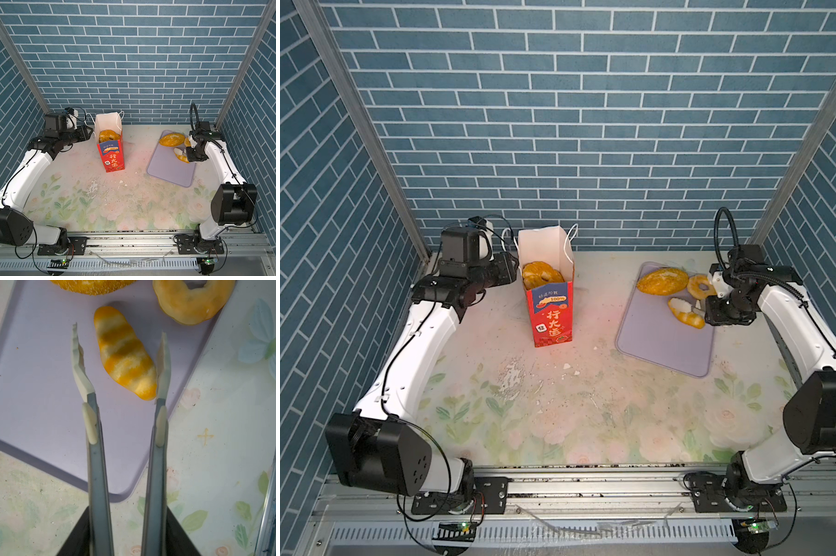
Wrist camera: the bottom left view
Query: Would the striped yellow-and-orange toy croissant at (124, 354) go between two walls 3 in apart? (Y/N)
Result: Y
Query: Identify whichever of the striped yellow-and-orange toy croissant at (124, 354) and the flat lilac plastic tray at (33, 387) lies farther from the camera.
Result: flat lilac plastic tray
